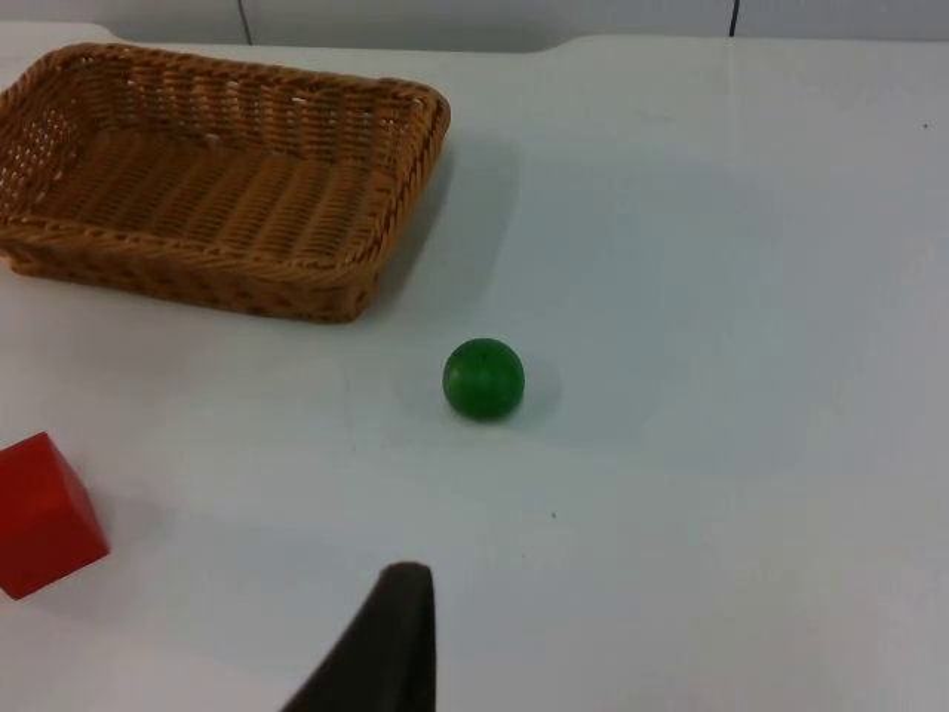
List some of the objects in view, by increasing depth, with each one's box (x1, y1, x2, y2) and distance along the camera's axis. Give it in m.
- red cube: [0, 433, 108, 599]; 0.401 m
- green ball: [442, 338, 525, 420]; 0.455 m
- brown wicker basket: [0, 44, 449, 322]; 0.615 m

